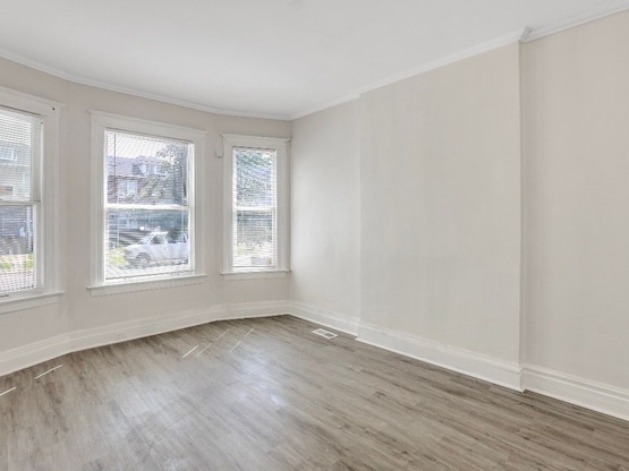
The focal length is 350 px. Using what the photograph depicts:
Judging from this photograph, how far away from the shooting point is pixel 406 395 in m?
2.73

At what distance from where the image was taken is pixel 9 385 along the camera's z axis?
2.72 m

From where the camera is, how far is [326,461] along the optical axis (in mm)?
1957

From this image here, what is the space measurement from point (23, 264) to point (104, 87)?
1.99 metres

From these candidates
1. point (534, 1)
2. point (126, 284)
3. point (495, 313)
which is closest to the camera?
point (534, 1)

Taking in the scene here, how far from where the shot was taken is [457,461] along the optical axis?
2.00 metres

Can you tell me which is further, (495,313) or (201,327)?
(201,327)

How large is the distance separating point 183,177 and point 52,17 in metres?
2.07

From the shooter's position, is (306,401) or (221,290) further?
(221,290)

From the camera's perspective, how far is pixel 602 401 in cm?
256

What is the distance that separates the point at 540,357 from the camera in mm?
2837

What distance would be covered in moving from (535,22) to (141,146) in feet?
12.9

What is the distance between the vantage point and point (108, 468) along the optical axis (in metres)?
1.84

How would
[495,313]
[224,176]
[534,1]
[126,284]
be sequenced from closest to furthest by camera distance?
[534,1] → [495,313] → [126,284] → [224,176]

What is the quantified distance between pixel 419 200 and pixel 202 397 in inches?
103

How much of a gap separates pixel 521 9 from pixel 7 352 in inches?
195

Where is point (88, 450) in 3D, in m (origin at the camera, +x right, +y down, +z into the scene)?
(-1.33, 1.26, 1.98)

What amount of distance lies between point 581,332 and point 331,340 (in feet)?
7.39

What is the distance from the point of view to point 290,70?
3428mm

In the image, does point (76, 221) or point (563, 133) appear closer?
point (563, 133)

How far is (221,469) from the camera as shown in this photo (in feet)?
6.11

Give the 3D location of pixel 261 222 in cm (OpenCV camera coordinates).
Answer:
(-76, -19, 489)

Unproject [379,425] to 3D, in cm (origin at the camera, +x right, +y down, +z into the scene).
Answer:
(43, 126, 232)
